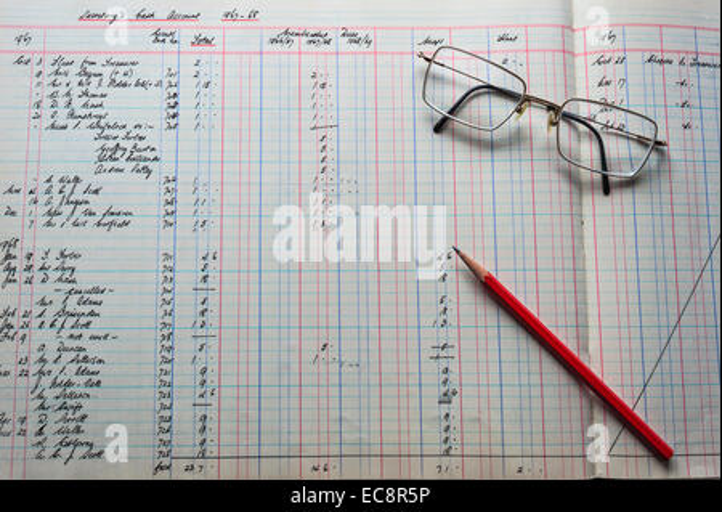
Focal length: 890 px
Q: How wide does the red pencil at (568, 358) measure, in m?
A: 0.008 meters
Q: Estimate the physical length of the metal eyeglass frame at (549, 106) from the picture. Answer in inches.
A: 5.3 inches
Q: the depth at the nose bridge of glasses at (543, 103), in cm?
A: 47.6 centimeters
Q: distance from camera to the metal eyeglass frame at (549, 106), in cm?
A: 47.5 centimeters
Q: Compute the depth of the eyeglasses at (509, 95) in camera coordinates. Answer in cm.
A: 47.8 centimeters
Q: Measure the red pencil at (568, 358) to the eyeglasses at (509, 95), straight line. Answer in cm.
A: 14.3 centimeters
